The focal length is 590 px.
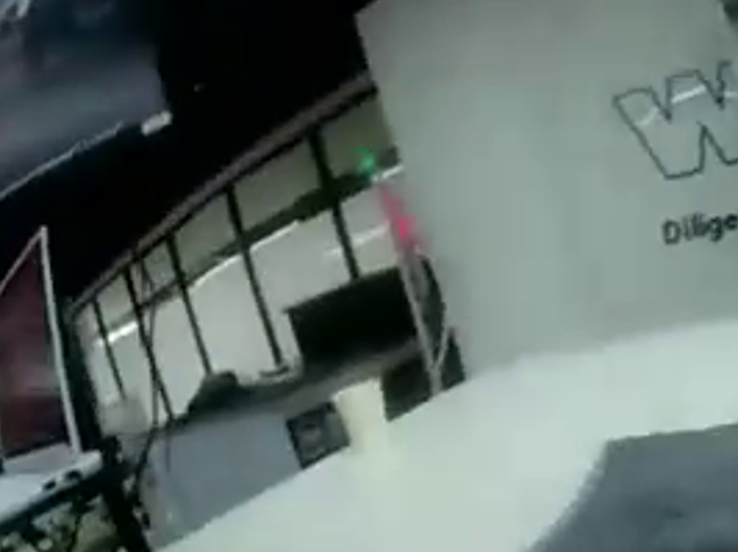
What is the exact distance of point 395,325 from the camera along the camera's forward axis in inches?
123.67

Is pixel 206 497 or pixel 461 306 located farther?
pixel 461 306

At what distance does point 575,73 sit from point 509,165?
56.2cm

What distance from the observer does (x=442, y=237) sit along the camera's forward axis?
2957mm

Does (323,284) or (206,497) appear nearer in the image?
(206,497)

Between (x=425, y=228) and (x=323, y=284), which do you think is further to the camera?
(x=323, y=284)

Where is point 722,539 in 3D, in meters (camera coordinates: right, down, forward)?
(0.162, 0.113, 0.213)

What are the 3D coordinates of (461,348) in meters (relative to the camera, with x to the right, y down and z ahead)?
(0.473, 0.364, 2.954)

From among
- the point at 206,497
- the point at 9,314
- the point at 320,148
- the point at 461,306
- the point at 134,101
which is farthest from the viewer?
the point at 320,148

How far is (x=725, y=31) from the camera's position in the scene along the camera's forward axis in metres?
1.605

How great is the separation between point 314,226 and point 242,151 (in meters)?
0.816

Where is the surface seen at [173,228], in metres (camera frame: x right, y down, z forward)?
(-1.753, -0.484, 5.126)

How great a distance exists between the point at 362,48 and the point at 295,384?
221.3cm

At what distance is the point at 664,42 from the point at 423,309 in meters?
1.740

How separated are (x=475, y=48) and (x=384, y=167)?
46.71 inches

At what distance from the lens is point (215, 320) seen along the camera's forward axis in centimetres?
493.8

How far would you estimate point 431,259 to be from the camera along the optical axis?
9.732 ft

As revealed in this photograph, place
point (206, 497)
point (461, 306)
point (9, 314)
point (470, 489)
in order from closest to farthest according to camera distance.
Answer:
point (470, 489) → point (9, 314) → point (206, 497) → point (461, 306)

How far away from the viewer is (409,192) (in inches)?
119.78

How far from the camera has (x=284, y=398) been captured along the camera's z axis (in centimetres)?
225.4

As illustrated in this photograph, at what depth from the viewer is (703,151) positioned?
2.266 meters

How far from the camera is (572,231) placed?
2.632m

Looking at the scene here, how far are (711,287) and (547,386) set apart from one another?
192.0 centimetres
